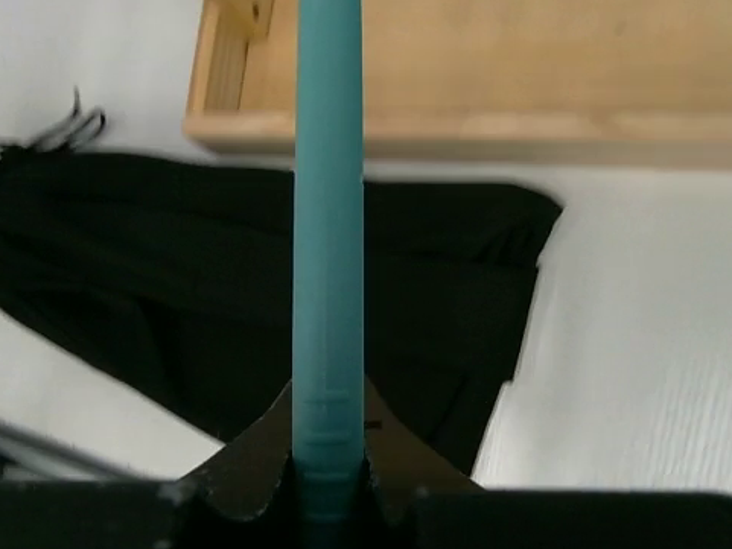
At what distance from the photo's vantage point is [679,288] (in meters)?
0.367

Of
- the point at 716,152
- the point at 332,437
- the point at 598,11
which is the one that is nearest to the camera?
the point at 332,437

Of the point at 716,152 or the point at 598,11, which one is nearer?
the point at 716,152

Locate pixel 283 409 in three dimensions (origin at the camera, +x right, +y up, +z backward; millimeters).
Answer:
(-15, -25, -108)

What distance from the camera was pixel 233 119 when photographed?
421 millimetres

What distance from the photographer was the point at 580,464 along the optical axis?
14.62 inches

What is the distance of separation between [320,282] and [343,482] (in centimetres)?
2.9

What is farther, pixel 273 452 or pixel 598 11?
pixel 598 11

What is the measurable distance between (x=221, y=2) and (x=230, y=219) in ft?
0.510

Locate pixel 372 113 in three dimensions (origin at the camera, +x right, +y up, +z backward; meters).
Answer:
(0.004, 0.116, -0.438)

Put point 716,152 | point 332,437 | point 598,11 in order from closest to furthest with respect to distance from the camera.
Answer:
point 332,437 < point 716,152 < point 598,11

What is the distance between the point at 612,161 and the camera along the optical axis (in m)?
0.379

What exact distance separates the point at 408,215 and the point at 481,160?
0.063m

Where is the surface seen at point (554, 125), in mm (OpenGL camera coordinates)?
(109, 86, -353)

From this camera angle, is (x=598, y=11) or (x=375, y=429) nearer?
(x=375, y=429)

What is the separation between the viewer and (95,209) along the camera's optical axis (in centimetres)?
45.2

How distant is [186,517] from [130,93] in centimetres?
54.6

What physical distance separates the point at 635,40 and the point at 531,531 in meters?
0.423

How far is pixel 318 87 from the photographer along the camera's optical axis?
90 millimetres

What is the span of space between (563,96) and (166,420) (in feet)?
1.241

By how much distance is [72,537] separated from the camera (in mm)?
31

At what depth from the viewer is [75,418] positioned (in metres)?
0.498

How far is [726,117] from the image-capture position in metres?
0.327
